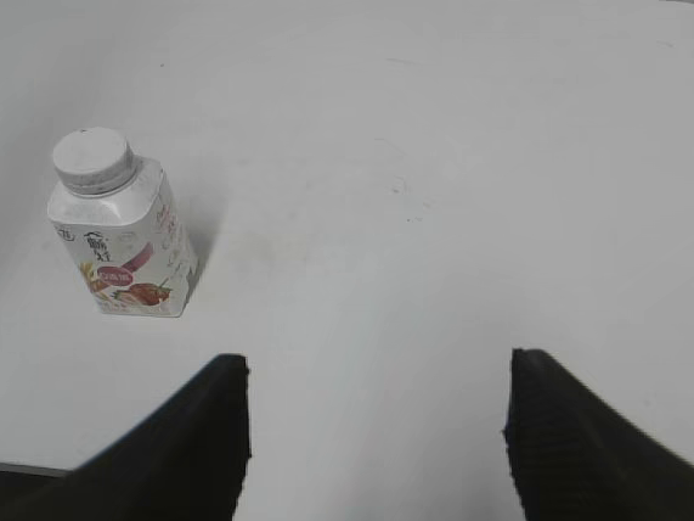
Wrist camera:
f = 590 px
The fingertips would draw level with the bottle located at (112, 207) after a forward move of 204 millimeters.
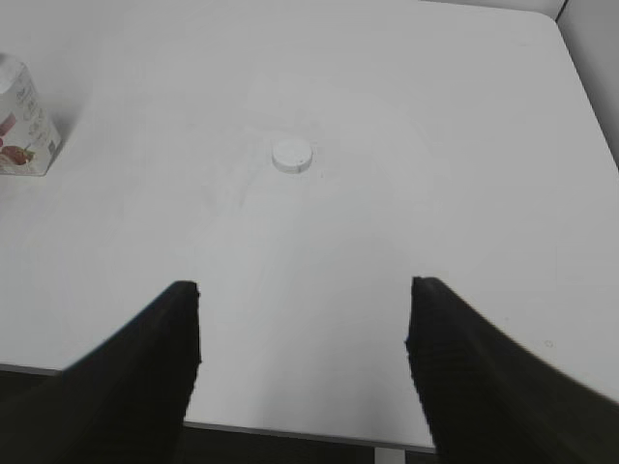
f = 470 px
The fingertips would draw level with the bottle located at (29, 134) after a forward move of 311 millimeters.
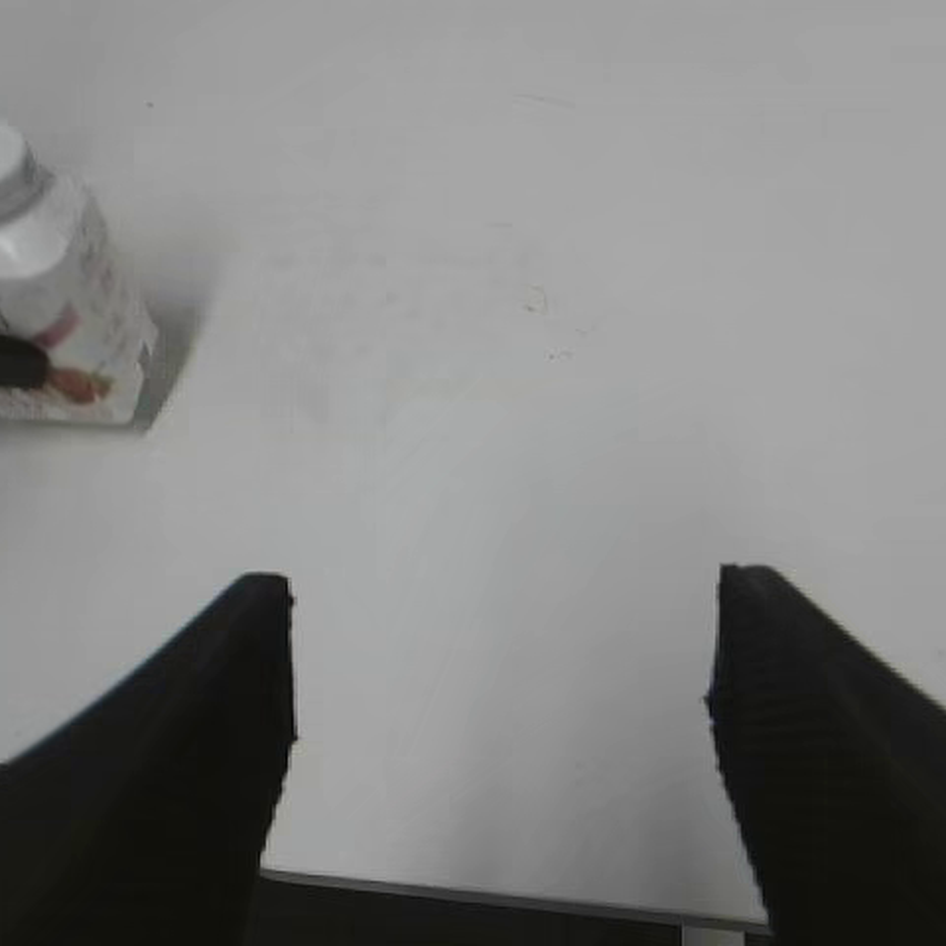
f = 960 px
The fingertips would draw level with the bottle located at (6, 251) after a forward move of 231 millimeters.
